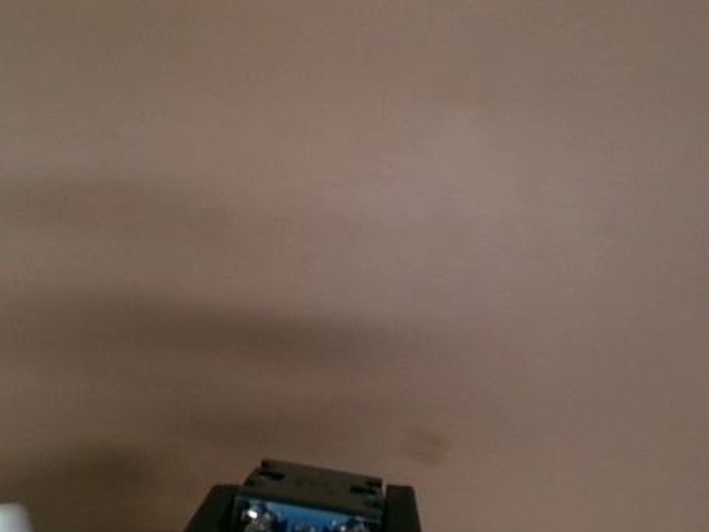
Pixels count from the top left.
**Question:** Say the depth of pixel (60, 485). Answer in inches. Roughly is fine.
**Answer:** About 18 in

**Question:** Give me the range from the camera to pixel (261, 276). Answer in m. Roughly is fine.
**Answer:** About 0.45 m

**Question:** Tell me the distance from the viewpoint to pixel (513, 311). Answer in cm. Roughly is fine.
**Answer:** About 45 cm

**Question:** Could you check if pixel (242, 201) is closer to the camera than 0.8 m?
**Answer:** Yes

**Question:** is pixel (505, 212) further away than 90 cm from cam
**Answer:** No

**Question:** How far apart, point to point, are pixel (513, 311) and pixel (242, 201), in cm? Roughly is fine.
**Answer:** About 22 cm

